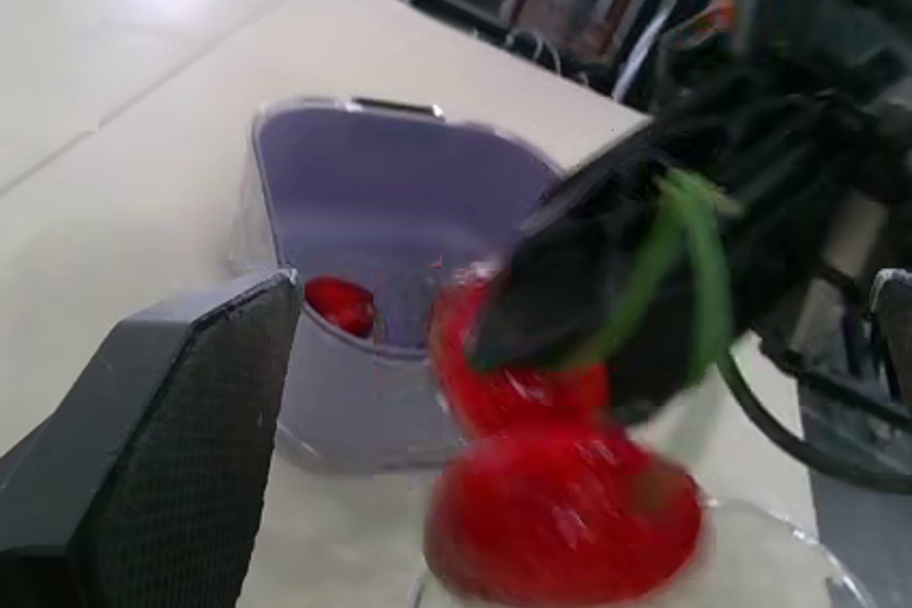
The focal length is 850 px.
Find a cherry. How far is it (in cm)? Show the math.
Position in the image: (550, 518)
Edges: (428, 517), (702, 517)
Size in pixels = 702 - 428 = 274 px
True size ≈ 3.5 cm
Distance from the camera = focal length · true size / size in pixels = 850 · 3.5 / 274 = 10.9 cm
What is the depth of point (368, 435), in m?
0.296
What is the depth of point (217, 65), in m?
0.499
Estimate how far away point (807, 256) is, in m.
0.153
